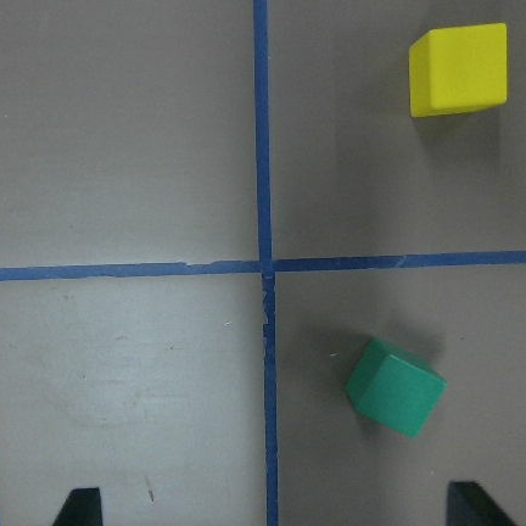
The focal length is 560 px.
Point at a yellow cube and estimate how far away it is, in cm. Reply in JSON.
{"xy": [459, 61], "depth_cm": 36.4}
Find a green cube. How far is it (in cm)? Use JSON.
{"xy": [395, 389], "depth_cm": 40.7}
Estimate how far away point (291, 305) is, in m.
0.447
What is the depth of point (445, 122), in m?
0.418
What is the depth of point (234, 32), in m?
0.408
